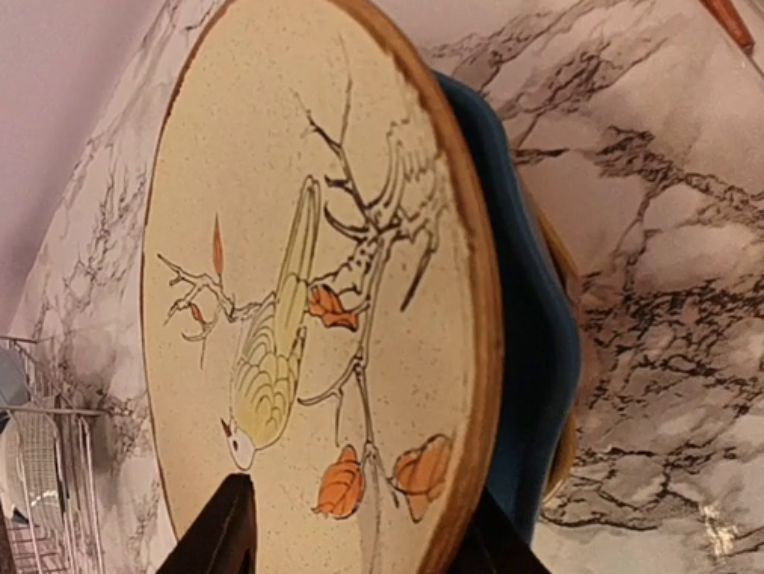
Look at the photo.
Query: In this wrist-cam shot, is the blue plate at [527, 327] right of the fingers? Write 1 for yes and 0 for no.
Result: 1
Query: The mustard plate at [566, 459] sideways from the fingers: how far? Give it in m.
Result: It's 0.057 metres right.
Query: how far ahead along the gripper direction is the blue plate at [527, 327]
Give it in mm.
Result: Estimated 12 millimetres.
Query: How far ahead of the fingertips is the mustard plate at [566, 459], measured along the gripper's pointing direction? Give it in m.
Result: About 0.014 metres.
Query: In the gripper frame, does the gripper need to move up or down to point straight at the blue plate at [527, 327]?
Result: Go up.
